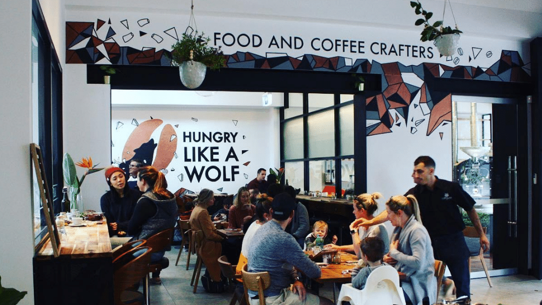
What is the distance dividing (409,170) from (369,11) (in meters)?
2.28

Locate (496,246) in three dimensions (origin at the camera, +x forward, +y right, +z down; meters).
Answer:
(8.54, 3.46, 1.44)

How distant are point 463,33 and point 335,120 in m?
2.48

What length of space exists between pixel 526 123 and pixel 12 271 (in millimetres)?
7606

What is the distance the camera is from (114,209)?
21.0ft

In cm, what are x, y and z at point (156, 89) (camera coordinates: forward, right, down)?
(688, -143, -79)

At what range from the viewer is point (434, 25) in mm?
5996

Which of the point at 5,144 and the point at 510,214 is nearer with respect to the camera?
the point at 5,144

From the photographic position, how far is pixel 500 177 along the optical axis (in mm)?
8510

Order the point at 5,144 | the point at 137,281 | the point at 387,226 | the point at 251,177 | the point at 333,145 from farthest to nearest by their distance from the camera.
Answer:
1. the point at 251,177
2. the point at 333,145
3. the point at 387,226
4. the point at 137,281
5. the point at 5,144

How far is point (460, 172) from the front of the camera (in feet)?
27.4

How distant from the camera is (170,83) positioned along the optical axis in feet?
22.7

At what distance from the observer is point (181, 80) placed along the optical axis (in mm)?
6466

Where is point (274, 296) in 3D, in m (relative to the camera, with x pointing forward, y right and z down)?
(4.33, 0.03, 1.13)

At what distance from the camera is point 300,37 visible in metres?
7.28

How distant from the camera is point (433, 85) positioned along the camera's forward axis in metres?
7.98

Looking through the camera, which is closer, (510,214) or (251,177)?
(510,214)

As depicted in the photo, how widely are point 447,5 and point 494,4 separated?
2.45 ft

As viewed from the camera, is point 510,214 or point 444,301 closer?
point 444,301

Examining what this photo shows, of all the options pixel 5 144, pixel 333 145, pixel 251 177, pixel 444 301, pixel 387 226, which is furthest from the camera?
pixel 251 177

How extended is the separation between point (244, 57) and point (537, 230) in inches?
197

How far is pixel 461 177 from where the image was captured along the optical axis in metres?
8.35

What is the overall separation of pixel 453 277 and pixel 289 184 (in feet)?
22.0
